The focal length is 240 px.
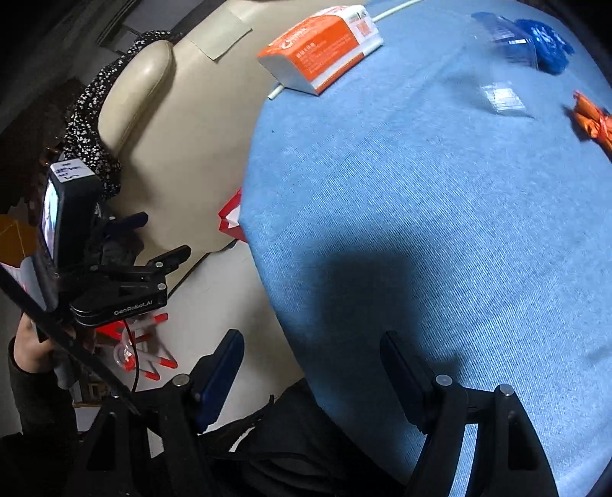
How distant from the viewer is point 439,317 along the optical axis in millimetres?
117

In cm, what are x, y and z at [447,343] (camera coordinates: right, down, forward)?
(7.7, 4.2, 11.1)

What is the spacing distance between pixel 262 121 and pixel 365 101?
0.464 ft

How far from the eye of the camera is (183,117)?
0.412m

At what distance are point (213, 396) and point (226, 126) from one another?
59.9 centimetres

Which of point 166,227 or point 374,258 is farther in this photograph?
point 166,227

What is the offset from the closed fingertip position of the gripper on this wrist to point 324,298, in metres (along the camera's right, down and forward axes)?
(0.009, -0.016, 0.029)

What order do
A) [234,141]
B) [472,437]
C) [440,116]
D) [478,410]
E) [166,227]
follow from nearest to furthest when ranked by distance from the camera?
[478,410], [472,437], [440,116], [234,141], [166,227]

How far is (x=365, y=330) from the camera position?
13.8cm

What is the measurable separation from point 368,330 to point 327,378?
4.3cm

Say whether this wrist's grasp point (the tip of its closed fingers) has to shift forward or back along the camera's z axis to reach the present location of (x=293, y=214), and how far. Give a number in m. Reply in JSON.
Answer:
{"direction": "forward", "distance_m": 0.060}

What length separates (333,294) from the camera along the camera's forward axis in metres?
0.155

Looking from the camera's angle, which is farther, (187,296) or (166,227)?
(187,296)

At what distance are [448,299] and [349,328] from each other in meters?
0.063

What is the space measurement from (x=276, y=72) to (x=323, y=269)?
24.0 centimetres

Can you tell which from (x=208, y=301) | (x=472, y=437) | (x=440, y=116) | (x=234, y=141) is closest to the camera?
(x=472, y=437)

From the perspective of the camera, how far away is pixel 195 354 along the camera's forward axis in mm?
1117

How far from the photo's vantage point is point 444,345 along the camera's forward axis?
4.37 inches

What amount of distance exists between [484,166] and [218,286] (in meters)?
1.149

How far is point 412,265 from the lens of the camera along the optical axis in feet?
0.430

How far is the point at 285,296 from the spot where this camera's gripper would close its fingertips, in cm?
5.2

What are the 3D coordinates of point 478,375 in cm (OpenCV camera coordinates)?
(9.4, 5.9, 9.5)

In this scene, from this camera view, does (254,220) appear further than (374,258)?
Yes

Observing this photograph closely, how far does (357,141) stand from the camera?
0.172 metres

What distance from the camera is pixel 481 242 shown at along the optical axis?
110 mm

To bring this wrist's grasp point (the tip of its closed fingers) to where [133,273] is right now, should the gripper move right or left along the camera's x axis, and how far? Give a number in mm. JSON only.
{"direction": "left", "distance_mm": 142}

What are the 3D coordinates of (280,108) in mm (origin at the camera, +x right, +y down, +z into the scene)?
(-36, -198, 243)
